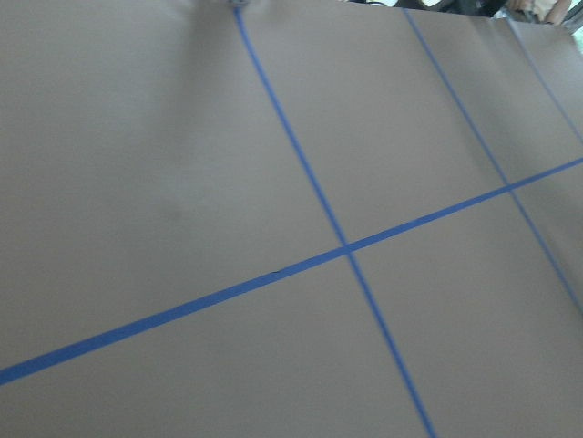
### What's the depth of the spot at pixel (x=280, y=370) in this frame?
15.2 in

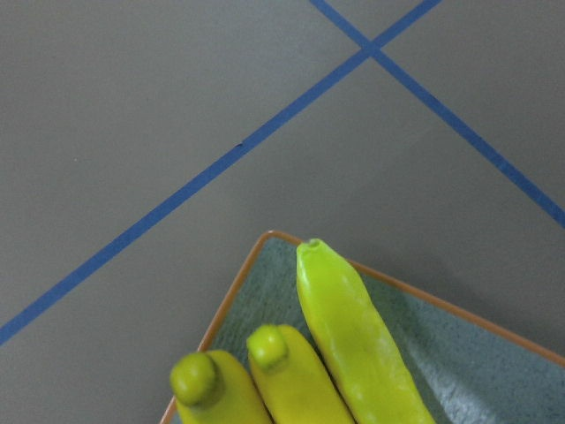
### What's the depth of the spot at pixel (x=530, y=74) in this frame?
12.8 in

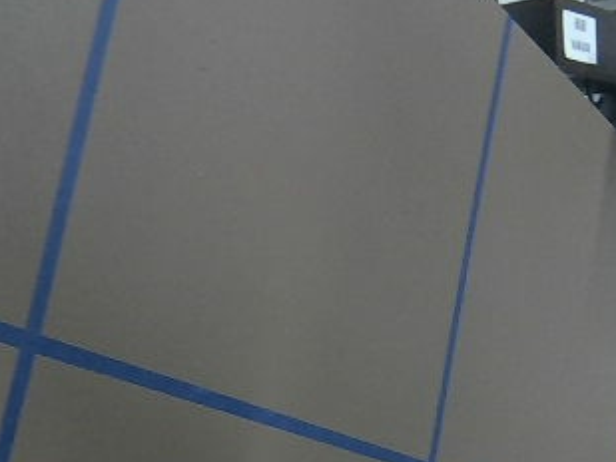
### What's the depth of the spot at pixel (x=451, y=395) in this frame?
30.1 in

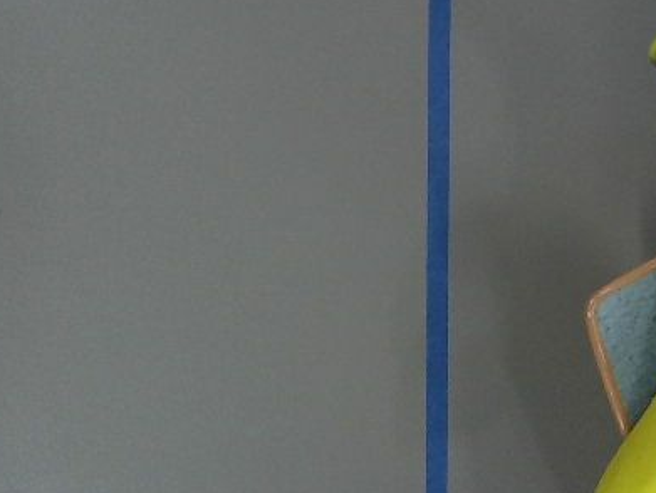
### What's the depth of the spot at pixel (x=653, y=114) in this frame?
14.1 in

